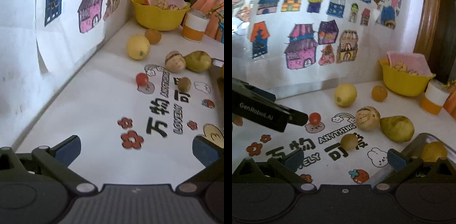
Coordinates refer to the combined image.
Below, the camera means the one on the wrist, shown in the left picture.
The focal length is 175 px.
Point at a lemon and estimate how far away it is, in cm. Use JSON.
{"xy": [138, 47], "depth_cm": 36.2}
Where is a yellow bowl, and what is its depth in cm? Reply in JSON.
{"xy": [159, 18], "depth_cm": 51.1}
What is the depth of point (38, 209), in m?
0.04
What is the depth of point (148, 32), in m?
0.46
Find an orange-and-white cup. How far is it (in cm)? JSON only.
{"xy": [195, 27], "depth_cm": 53.5}
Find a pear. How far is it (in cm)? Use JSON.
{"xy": [198, 61], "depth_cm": 37.5}
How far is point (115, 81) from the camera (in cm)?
31.8
